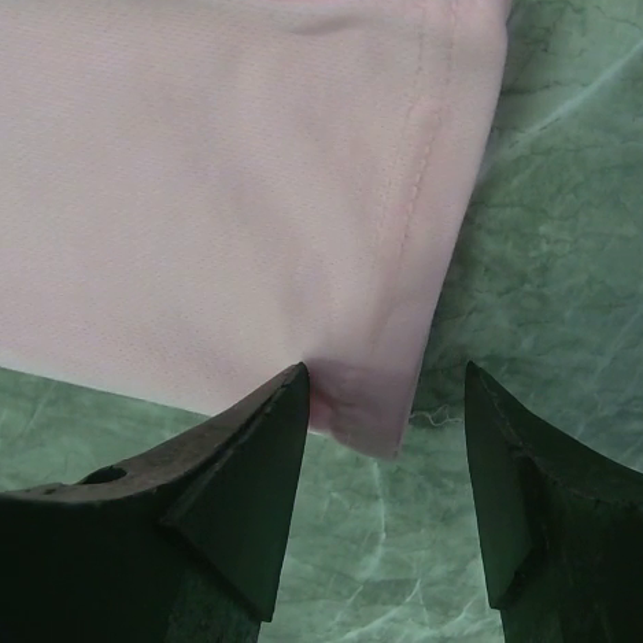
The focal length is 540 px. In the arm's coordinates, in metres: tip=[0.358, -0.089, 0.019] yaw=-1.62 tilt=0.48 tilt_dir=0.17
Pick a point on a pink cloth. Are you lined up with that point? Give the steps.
Pink cloth: pixel (214, 183)
Where the gripper would land: (383, 378)
Error right in the image ≈ -0.045 m
Error up in the image ≈ 0.051 m
Image right, in the arm's axes = (cos(yaw), sin(yaw)) = (cos(-1.62), sin(-1.62)) = (-0.049, -0.999)
Image up, in the arm's axes = (-sin(yaw), cos(yaw)) = (0.999, -0.049)
Move = error right * image right + error up * image up = -0.045 * (-0.049, -0.999) + 0.051 * (0.999, -0.049) = (0.053, 0.042) m
Goal = tip + move = (0.358, -0.089) + (0.053, 0.042) = (0.411, -0.047) m
Length of the move = sqrt(0.053^2 + 0.042^2) = 0.068 m
Lined up (within 0.02 m)? 0.068 >= 0.02, so no
